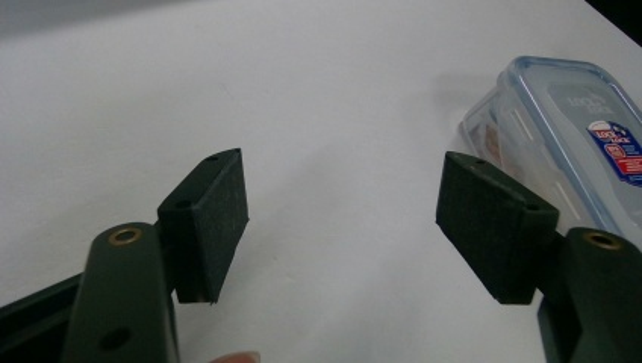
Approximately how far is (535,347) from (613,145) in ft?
0.356

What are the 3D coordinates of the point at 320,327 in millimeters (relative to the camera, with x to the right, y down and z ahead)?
(0, 58, 131)

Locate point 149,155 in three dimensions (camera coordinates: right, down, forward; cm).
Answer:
(-7.4, -1.2, 14.1)

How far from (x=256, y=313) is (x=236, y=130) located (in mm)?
85

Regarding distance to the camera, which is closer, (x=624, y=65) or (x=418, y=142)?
(x=418, y=142)

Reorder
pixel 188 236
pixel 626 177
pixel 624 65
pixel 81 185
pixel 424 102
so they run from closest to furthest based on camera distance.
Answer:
pixel 188 236 → pixel 81 185 → pixel 626 177 → pixel 424 102 → pixel 624 65

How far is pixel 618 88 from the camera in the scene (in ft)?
0.654

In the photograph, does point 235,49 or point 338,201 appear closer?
point 338,201

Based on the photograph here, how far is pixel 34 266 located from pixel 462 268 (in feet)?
0.587

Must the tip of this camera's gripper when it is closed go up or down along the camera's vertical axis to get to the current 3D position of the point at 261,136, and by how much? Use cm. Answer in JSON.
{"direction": "up", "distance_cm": 2.4}

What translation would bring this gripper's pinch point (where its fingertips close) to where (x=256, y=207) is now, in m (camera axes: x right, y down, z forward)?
(-0.038, 0.010, 0.035)

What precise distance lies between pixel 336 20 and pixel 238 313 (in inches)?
7.72

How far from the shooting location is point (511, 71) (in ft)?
0.564

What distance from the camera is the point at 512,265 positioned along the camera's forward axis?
78 millimetres

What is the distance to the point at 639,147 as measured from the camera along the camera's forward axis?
173 millimetres

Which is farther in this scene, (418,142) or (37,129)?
(418,142)

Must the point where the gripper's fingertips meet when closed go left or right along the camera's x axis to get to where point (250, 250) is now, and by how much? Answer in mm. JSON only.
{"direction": "left", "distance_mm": 39}

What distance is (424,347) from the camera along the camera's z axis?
14.1 centimetres

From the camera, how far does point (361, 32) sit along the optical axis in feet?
0.752

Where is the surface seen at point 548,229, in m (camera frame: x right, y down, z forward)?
(0.052, 0.011, 0.074)

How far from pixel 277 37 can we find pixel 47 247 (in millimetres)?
158

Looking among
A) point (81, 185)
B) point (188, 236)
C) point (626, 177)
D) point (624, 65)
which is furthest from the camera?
point (624, 65)

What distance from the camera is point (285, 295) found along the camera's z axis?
0.132 m

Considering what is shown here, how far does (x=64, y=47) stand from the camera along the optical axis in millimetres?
152

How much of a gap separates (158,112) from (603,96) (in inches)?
9.54

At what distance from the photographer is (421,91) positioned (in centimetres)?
22.0

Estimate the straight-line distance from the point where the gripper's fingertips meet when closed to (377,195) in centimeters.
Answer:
6.2
